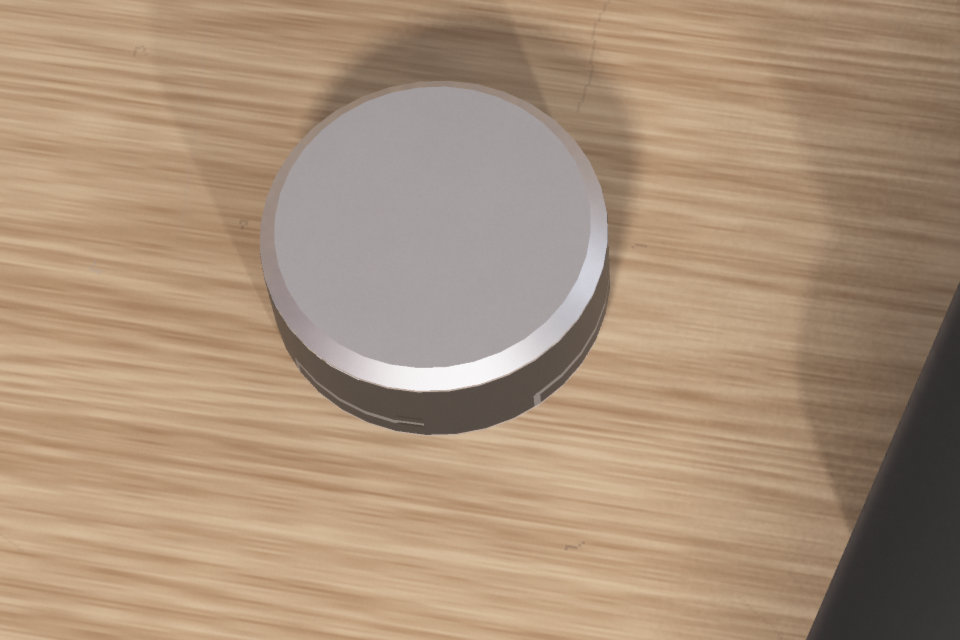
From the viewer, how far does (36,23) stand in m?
0.807

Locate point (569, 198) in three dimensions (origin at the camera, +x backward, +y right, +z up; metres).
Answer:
(-0.735, 0.022, 0.029)

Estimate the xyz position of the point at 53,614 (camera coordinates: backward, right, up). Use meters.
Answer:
(-0.734, -0.103, -0.071)

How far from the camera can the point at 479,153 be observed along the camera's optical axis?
29.23 inches

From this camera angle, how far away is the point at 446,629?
2.383ft

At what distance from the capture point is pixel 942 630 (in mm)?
369

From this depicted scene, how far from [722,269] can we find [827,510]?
0.070 m

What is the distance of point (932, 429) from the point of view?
38.3 cm

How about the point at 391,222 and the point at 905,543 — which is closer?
the point at 905,543

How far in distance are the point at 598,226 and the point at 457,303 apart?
4.0cm

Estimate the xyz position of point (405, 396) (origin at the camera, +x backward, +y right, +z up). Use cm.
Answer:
(-72.4, -1.8, -1.8)

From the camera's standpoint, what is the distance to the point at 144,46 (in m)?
0.802

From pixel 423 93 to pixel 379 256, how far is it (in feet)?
0.151

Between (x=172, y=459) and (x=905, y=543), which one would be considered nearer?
(x=905, y=543)

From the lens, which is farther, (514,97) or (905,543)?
(514,97)

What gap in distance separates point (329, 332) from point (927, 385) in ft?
1.136

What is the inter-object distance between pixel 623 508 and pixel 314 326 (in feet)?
0.287

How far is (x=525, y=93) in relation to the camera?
2.590 ft

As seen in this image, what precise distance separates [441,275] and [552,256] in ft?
0.089

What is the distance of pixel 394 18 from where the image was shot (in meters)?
0.802

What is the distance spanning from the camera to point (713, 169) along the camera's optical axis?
2.547ft
